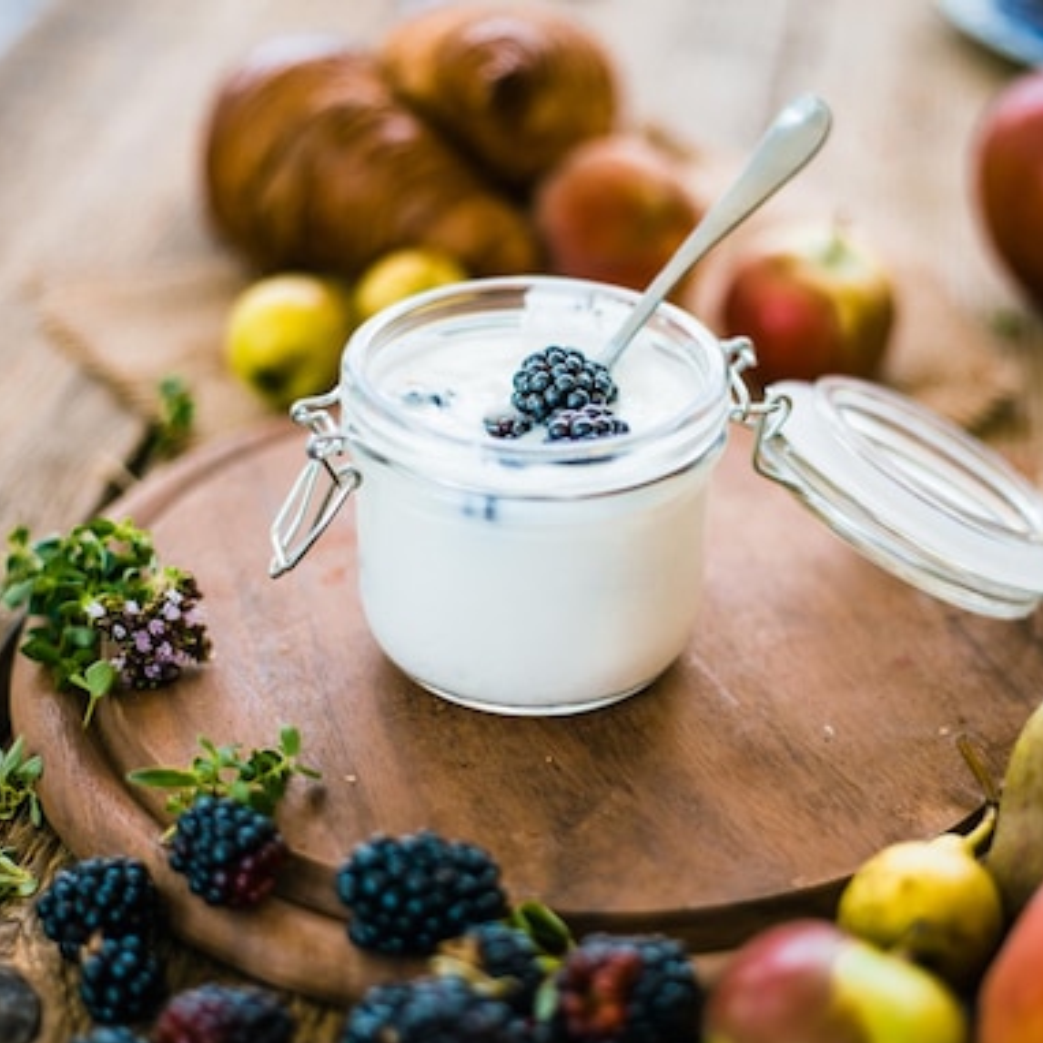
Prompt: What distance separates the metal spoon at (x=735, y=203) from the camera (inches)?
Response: The camera is 25.4 inches from the metal spoon at (x=735, y=203).

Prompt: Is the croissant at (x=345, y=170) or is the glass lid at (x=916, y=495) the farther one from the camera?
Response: The croissant is deeper.

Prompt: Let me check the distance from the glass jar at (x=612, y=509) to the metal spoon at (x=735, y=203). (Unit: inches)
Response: About 3.4 inches.

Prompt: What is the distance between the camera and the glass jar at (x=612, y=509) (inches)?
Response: Close to 23.8 inches.

